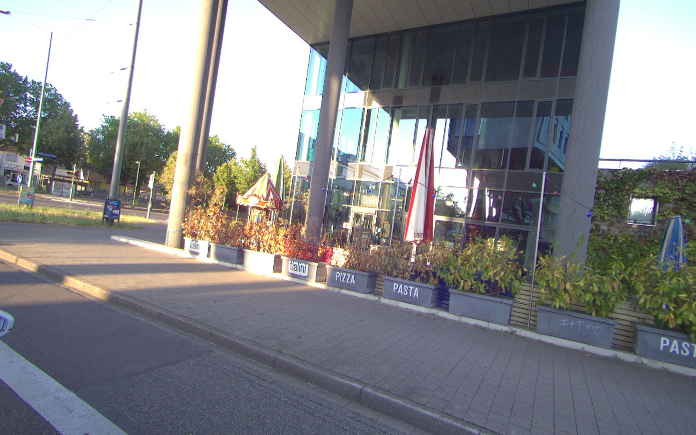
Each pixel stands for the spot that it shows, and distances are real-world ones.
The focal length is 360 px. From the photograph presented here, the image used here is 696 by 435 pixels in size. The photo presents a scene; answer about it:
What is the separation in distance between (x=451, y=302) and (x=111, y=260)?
7.36 m

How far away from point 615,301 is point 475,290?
6.33 ft

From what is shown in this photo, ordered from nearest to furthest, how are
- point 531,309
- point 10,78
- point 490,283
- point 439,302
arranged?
point 531,309 < point 490,283 < point 439,302 < point 10,78

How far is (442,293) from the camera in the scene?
683 cm

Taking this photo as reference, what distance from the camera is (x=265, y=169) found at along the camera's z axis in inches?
1247

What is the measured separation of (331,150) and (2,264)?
8.55 meters

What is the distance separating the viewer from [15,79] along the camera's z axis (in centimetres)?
5085

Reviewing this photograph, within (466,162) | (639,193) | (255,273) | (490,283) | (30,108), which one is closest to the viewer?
(490,283)

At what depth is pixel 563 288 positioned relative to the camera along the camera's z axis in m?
5.41

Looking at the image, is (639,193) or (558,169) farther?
(639,193)

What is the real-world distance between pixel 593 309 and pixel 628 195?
1434cm

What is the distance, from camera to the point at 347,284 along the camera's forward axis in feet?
23.9

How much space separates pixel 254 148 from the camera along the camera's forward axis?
3141 centimetres

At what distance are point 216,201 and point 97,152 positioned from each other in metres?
63.0

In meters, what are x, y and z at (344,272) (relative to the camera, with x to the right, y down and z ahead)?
(-0.10, 0.89, 7.29)

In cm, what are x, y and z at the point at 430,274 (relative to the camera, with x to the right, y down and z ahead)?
(156, 87, 691)

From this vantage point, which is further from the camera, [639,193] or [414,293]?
[639,193]

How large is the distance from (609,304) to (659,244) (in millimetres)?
13619

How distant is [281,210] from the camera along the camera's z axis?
11847 mm

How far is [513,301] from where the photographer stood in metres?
5.80

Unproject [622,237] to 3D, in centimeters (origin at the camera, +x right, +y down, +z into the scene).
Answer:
(1230, 47, 1610)

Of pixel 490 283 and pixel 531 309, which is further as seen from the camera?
pixel 490 283

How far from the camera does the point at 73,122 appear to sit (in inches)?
1962
